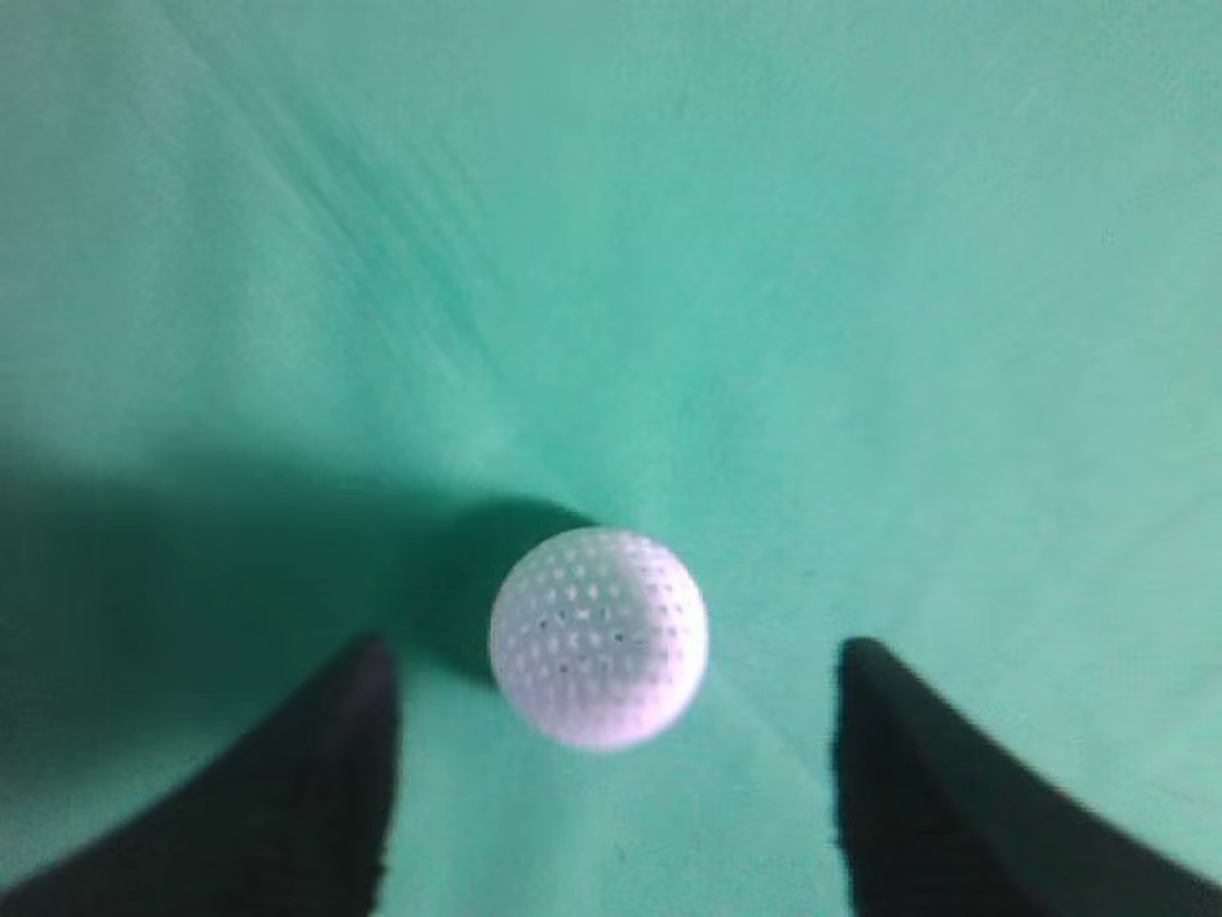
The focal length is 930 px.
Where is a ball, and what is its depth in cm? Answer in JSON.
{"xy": [600, 619], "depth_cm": 18.8}
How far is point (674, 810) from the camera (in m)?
0.225
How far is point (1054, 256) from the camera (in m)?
0.222
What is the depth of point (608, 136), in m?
0.228
